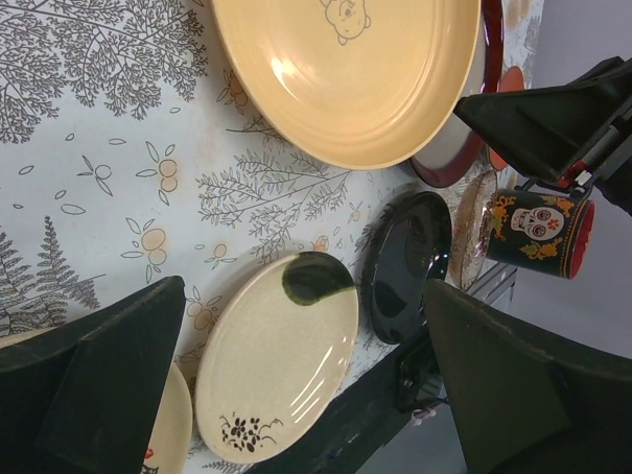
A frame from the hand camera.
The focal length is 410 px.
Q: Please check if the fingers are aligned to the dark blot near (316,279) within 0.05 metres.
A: No
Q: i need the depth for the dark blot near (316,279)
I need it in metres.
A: 0.295 metres
